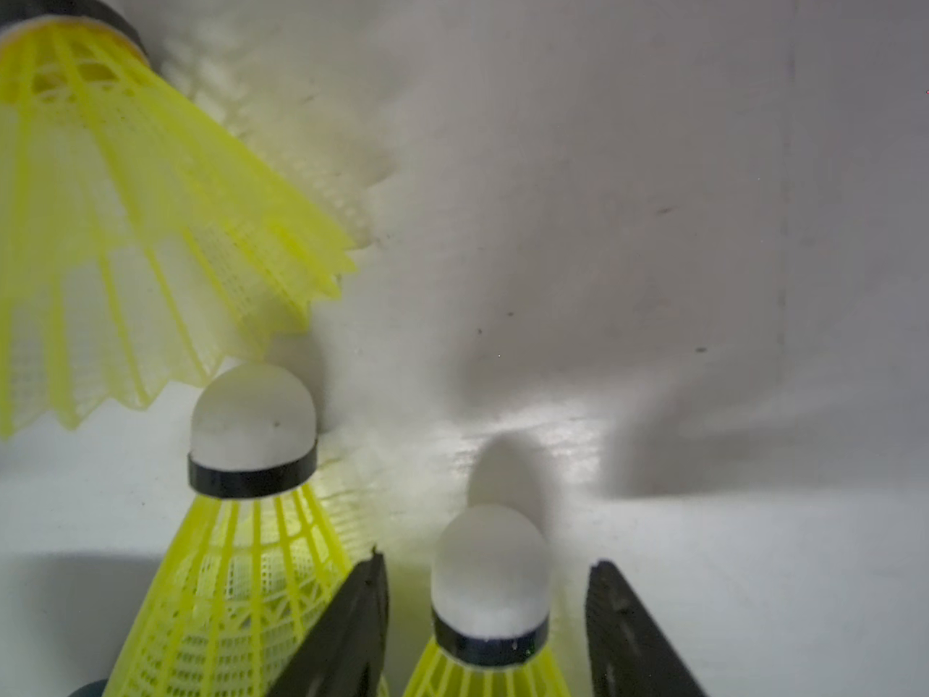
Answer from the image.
[request] Give me the fingertip distance to the shuttlecock at (488, 689).
[reply] 0.8 inches
